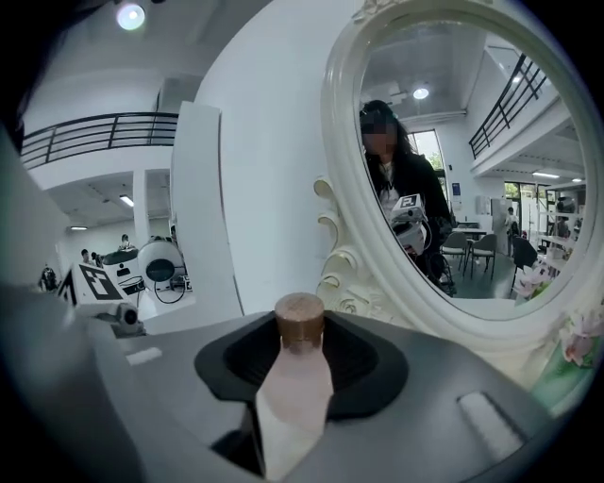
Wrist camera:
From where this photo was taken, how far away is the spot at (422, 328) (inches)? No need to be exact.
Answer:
6 in
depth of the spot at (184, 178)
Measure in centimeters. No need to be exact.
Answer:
57 cm
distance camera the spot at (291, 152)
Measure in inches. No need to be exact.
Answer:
13 in
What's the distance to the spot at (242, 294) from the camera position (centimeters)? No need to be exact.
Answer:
77 cm
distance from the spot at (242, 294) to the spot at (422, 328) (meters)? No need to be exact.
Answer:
0.83 m
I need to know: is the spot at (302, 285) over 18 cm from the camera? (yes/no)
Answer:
yes
